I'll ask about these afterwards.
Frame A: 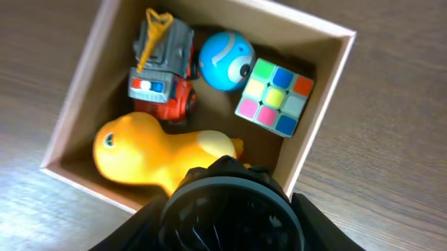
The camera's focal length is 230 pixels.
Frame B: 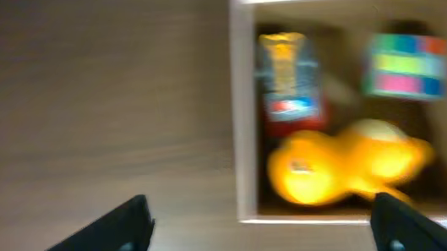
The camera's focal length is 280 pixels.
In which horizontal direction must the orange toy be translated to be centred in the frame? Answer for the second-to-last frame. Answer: right
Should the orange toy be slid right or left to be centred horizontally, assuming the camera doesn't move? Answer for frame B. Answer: left
